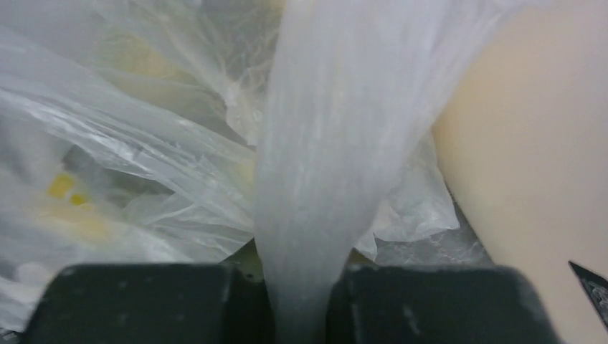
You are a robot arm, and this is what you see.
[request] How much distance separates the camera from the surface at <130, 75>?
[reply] 17.5 cm.
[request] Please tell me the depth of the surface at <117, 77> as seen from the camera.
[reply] 17.4 cm.
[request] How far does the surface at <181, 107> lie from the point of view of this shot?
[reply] 17.9 cm.
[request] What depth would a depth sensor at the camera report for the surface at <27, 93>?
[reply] 16.5 cm.
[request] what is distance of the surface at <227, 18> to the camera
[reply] 17.9 cm.
